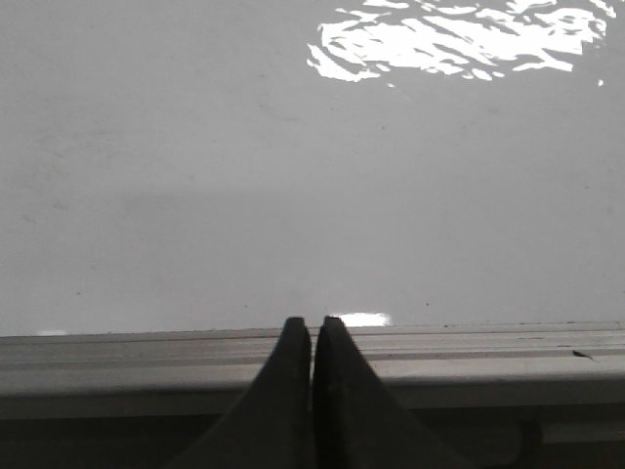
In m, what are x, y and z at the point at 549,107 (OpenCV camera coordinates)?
(0.087, -0.039, 0.178)

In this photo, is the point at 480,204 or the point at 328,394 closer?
the point at 328,394

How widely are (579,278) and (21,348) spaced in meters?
0.19

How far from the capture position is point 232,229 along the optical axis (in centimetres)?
17.3

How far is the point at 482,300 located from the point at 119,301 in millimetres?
127

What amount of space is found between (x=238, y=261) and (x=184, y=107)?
60 mm

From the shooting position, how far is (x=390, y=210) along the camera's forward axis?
0.568 ft

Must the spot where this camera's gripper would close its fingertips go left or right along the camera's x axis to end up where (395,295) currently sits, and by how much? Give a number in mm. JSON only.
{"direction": "right", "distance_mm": 29}

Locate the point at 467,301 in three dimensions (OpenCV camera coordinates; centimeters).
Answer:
(5.4, 3.0, 16.9)

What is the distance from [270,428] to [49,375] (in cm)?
12.3

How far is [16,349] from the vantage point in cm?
16.6

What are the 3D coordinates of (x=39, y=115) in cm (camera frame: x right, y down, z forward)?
(-10.0, -3.6, 17.8)

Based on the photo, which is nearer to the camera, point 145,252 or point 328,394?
point 328,394

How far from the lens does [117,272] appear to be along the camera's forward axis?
17.1 centimetres

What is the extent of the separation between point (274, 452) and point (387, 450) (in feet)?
0.05

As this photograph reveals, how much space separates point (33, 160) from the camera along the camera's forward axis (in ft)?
0.58

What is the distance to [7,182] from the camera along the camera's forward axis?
6.89 inches

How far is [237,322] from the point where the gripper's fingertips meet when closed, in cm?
5.9

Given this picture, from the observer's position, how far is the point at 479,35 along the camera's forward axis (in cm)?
18.4

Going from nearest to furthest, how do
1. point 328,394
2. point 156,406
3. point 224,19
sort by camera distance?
1. point 328,394
2. point 156,406
3. point 224,19

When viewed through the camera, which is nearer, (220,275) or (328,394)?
(328,394)

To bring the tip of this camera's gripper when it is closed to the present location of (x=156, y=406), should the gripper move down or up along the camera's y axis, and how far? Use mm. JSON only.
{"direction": "down", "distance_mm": 30}

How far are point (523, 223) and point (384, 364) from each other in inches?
2.77

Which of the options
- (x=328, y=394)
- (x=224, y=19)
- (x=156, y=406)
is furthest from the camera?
(x=224, y=19)

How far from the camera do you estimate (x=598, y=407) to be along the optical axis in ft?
0.54

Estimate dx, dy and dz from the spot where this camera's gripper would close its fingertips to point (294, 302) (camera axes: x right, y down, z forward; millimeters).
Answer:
(-6, -2, 53)

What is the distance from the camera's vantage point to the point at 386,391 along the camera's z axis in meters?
0.08
